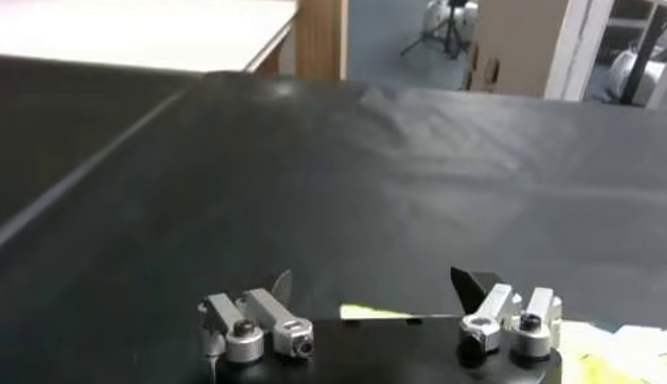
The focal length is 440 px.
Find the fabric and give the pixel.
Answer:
(376, 313)

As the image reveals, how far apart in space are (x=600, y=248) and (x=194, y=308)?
0.266 metres

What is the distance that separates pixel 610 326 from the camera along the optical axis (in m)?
0.234

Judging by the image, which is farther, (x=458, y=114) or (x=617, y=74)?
(x=617, y=74)

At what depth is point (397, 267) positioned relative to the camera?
274mm

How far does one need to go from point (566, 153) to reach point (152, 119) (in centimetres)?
40.1

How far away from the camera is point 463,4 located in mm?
3479

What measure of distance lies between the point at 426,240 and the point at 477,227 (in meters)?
0.043

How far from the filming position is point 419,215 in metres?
0.316

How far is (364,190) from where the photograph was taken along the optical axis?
341mm

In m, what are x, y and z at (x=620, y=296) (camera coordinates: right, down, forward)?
(0.175, 0.063, 0.255)

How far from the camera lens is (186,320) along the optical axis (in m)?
0.237

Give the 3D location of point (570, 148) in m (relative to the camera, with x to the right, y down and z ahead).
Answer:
(0.229, -0.042, 0.404)

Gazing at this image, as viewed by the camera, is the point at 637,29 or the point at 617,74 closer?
the point at 617,74

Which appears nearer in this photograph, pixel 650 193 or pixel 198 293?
pixel 198 293

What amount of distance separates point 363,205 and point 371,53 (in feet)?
10.269

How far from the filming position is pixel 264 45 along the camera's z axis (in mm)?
712

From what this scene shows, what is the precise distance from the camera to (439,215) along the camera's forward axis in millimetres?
316
